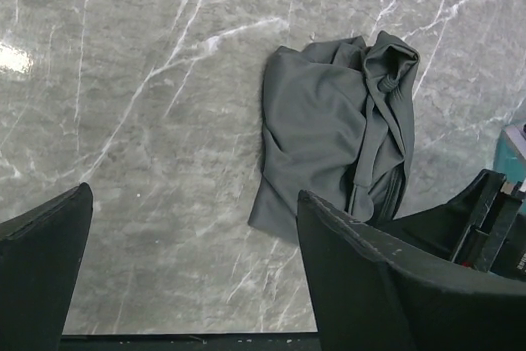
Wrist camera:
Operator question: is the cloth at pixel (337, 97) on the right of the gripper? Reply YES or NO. YES
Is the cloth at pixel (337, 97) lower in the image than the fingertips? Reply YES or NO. NO
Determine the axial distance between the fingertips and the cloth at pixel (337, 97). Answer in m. 0.198 meters
